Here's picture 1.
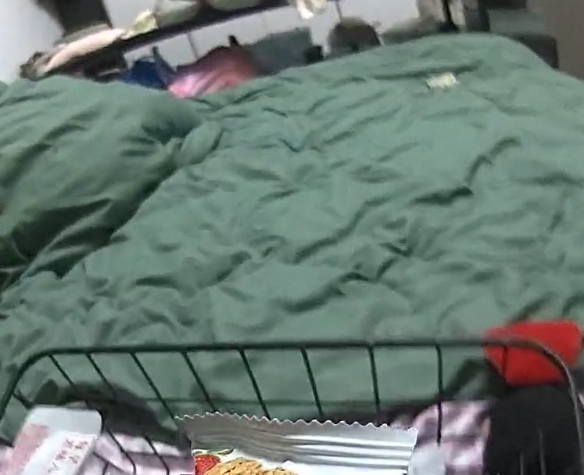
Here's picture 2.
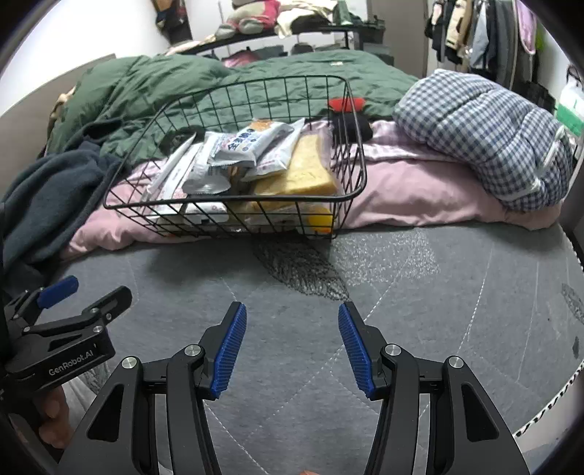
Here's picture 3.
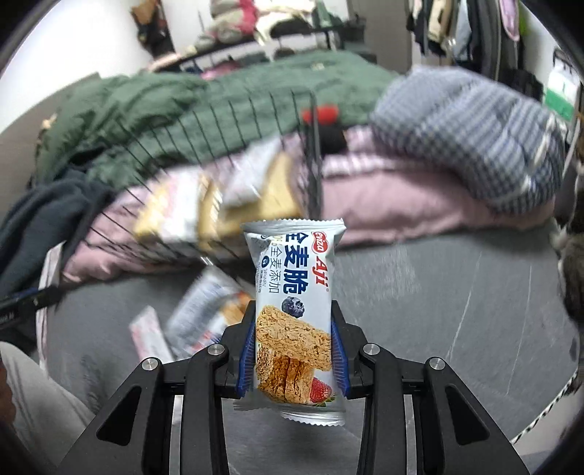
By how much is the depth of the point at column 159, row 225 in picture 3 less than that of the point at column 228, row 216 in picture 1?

37.4 cm

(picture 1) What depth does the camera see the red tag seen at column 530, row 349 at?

Approx. 26.7 cm

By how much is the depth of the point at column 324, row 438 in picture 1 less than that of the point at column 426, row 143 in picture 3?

16.7 cm

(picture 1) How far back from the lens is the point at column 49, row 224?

Approx. 64.4 cm

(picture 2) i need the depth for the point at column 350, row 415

Approx. 16.5 cm

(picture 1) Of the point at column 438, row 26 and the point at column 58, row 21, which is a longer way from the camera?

The point at column 58, row 21

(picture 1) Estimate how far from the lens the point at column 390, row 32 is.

Approx. 169.5 cm

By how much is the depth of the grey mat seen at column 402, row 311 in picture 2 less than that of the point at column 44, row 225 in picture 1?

41.5 cm

